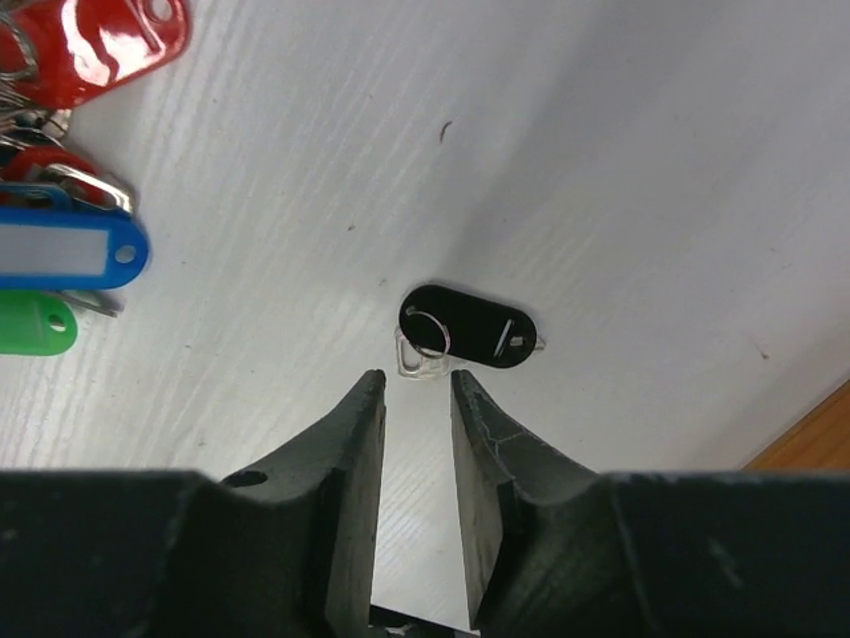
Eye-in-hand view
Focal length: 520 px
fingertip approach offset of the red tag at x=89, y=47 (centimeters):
5.3
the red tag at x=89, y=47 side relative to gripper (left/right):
left
